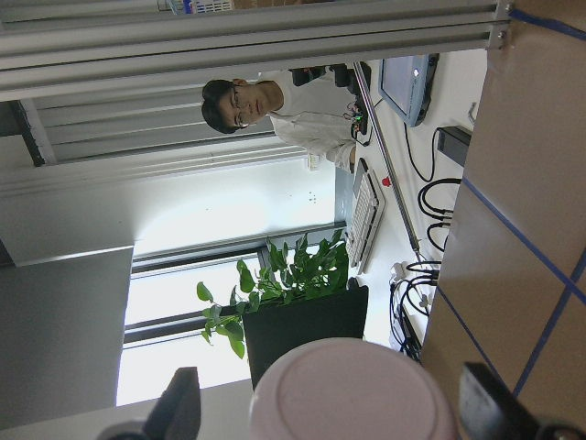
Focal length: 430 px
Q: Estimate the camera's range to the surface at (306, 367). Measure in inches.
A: Approx. 4.9 in
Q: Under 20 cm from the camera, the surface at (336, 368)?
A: Yes
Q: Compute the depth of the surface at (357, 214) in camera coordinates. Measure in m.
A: Approx. 1.381 m
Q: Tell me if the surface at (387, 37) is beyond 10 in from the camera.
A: Yes
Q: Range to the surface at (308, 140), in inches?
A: Approx. 68.4 in
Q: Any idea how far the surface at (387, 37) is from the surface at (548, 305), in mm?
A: Approx. 378 mm
